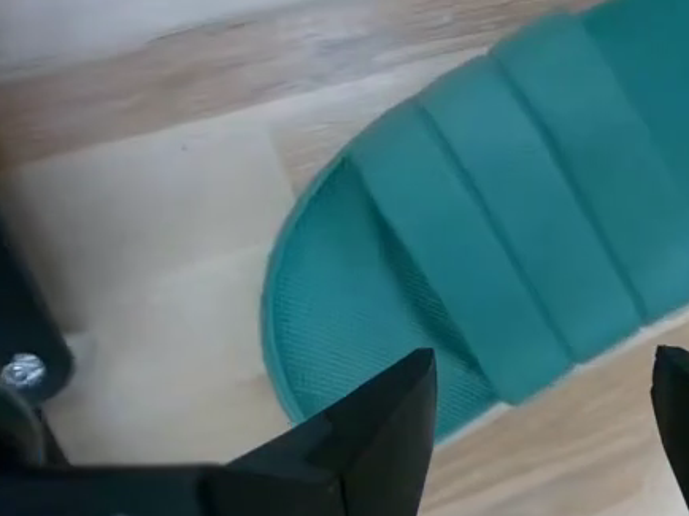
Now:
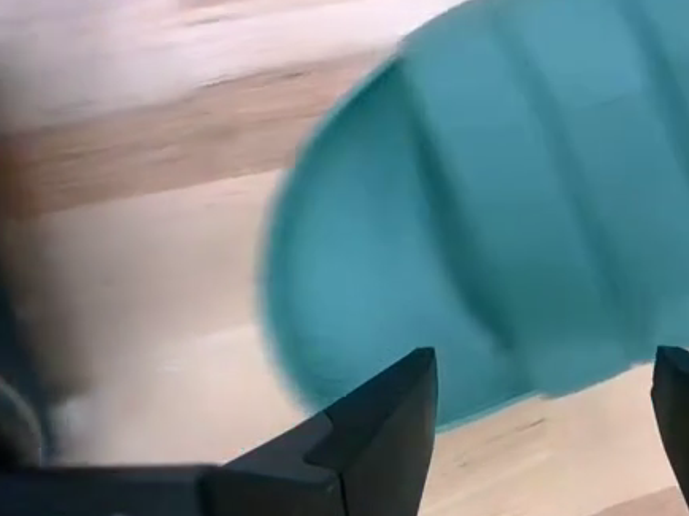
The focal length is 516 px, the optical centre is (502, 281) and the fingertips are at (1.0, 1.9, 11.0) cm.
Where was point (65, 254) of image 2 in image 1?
[42, 203]
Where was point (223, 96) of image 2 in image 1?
[177, 46]
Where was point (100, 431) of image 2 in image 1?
[100, 363]
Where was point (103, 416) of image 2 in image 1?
[102, 350]
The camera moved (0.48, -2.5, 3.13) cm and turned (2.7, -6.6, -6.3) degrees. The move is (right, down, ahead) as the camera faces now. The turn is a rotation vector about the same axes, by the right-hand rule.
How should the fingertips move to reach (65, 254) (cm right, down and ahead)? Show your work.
Match in image 1: (42, 203)
Lens distortion: small
Without the rotation = (42, 203) rotated by (-2.7, 6.6, 6.3) degrees = (151, 191)
Shift in x = 151 - 65 = 86 px
Pixels from centre = 151 - 502 = -351 px
Depth = (focal length * move right - pixels from centre * move ahead) / shift = (516 * 0.48 - (-351) * 3.13) / 86 = (247.68 - (-1098.63)) / 86 = 1346.31 / 86 = 15.7 cm
Right of the camera ~ -13.5 cm
Down from the camera ~ -0.8 cm
Offset = (right, down, depth) - fingertips = (-13.5, -0.8, 15.7) - (1.0, 1.9, 11.0) = (-14.5, -2.7, 4.7) cm
Between the fingers? no
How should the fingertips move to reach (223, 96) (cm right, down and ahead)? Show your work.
Match in image 1: (177, 46)
Lens distortion: small
Without the rotation = (177, 46) rotated by (-2.7, 6.6, 6.3) degrees = (284, 59)
Shift in x = 284 - 223 = 61 px
Pixels from centre = 284 - 502 = -218 px
Depth = (focal length * move right - pixels from centre * move ahead) / shift = (516 * 0.48 - (-218) * 3.13) / 61 = (247.68 - (-682.34)) / 61 = 930.02 / 61 = 15.2 cm
Right of the camera = (x - centre x) * depth / focal length = (223 - 502) * 15.2 / 516 = -8.2 cm
Down from the camera = (y - centre y) * depth / focal length = (96 - 281) * 15.2 / 516 = -5.4 cm
Offset = (right, down, depth) - fingertips = (-8.2, -5.4, 15.2) - (1.0, 1.9, 11.0) = (-9.2, -7.3, 4.2) cm
Between the fingers? no
